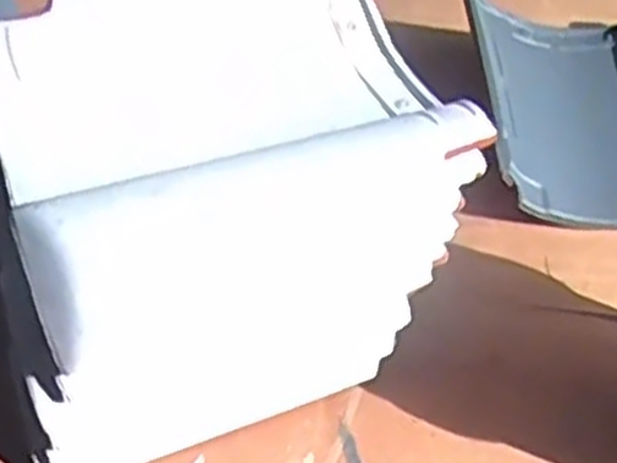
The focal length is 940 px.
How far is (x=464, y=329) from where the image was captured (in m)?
0.81

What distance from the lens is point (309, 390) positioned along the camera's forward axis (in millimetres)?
732

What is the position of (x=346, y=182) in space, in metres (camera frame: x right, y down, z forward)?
(0.028, -0.035, 0.684)

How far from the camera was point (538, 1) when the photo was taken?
1.24m

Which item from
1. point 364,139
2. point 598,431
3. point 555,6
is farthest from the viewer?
point 555,6

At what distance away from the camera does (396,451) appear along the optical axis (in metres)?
0.70

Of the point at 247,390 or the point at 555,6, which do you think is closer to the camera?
the point at 247,390

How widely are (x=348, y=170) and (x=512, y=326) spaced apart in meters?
0.23

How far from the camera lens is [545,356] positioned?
78.5cm

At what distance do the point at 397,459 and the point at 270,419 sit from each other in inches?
4.21

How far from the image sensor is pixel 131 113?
0.77m

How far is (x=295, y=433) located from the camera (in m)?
0.72

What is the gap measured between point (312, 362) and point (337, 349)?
2.2 centimetres

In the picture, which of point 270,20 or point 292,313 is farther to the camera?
point 270,20

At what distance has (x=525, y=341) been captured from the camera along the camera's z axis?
2.604 feet

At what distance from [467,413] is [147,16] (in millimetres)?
421

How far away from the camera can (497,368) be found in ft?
2.62

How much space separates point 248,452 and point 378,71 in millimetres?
319

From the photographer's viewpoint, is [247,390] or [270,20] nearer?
[247,390]

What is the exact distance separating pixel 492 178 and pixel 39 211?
428mm

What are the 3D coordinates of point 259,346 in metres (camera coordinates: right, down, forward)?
(-0.037, 0.088, 0.725)

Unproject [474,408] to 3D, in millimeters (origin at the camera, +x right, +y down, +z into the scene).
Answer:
(144, 154, 804)

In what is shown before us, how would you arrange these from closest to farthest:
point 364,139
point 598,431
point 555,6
point 364,139
point 598,431
point 555,6
